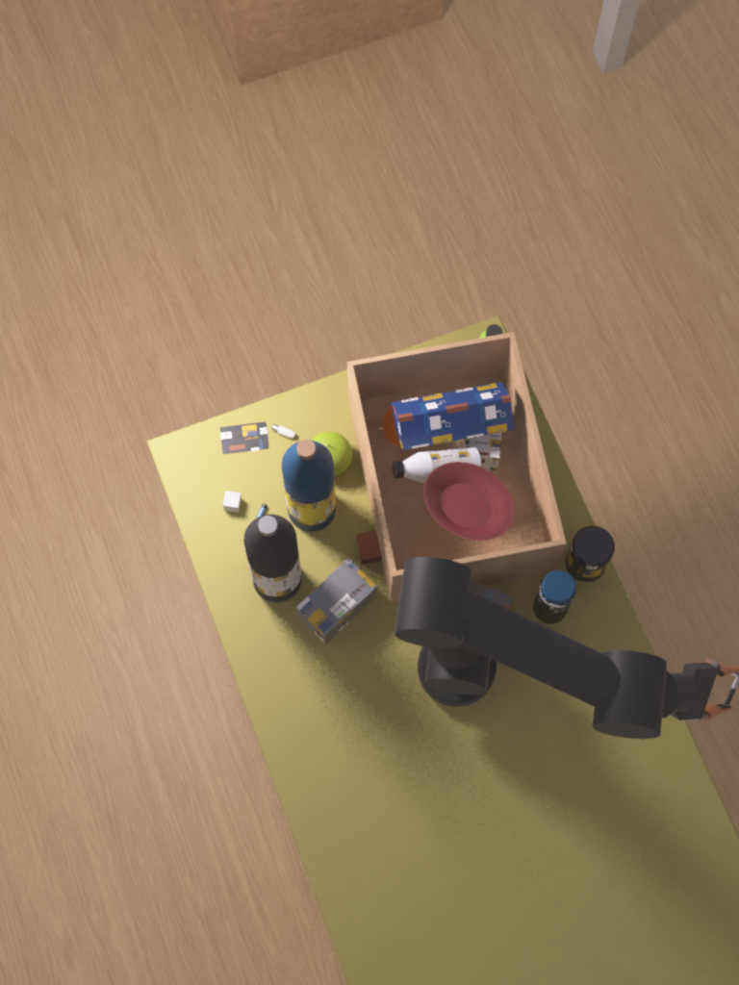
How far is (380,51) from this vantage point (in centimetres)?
423.6

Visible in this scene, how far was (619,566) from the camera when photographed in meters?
3.776

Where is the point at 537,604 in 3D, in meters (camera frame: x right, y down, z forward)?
(0.292, 0.195, 2.819)

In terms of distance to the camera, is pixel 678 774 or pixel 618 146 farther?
pixel 618 146

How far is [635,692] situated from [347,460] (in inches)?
28.92

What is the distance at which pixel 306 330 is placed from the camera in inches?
156.36

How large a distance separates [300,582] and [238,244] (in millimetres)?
1421

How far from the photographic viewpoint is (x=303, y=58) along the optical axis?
165.00 inches

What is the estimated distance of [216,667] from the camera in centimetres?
369.3

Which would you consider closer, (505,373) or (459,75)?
(505,373)

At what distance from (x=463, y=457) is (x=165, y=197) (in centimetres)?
158.4

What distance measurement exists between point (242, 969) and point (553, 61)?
2.397m

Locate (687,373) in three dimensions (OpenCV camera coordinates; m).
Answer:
(0.772, -0.289, 3.937)

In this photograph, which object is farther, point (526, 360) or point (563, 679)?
point (526, 360)

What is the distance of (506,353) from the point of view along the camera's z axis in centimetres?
293.3

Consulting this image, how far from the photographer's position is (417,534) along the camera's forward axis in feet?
9.583

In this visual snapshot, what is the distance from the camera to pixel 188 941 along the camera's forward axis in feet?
11.462

